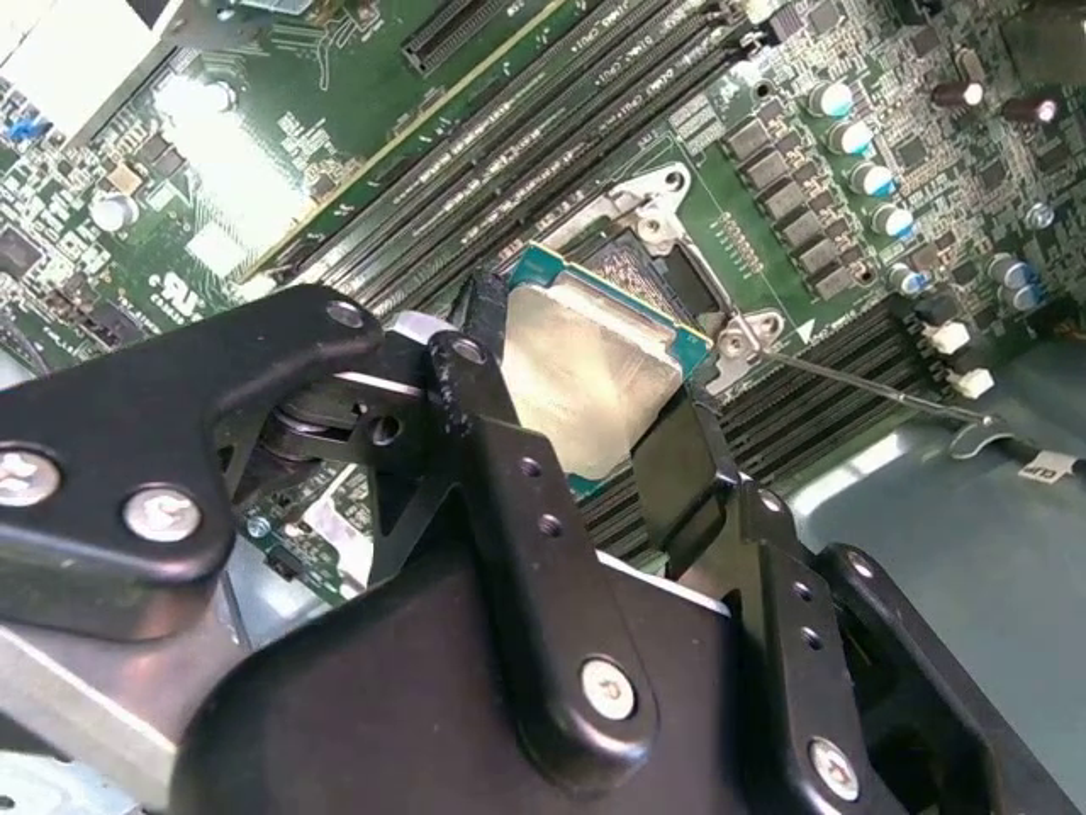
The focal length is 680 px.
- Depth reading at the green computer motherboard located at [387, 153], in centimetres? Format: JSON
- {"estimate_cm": 15.3}
